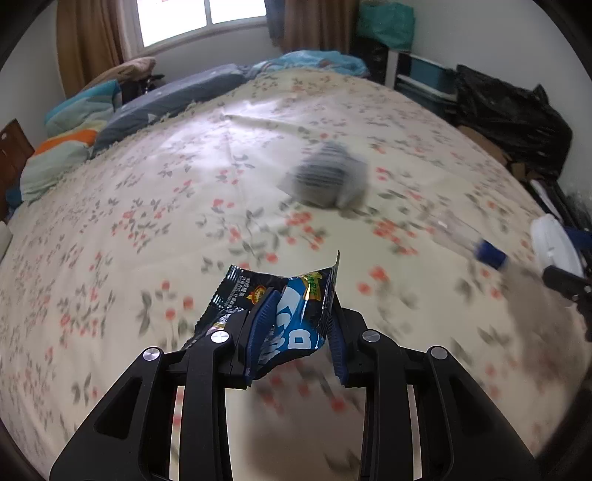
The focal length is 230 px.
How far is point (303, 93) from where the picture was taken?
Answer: I'd say 0.546 meters.
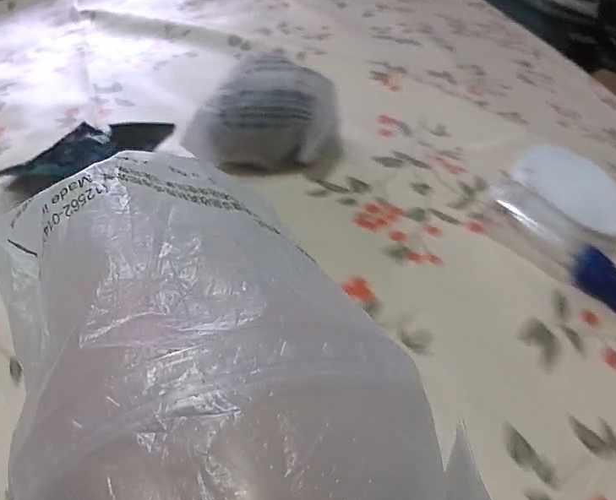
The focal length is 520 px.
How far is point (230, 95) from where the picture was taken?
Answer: I'd say 0.274 meters.
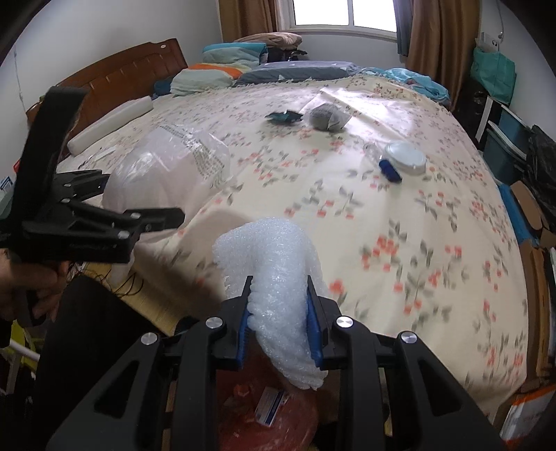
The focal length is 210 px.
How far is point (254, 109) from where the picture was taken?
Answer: I'd say 0.601 meters.
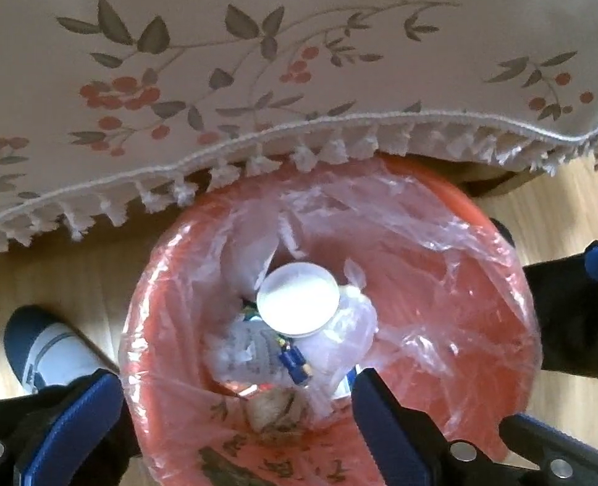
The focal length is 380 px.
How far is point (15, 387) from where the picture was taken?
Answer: I'd say 0.405 meters.
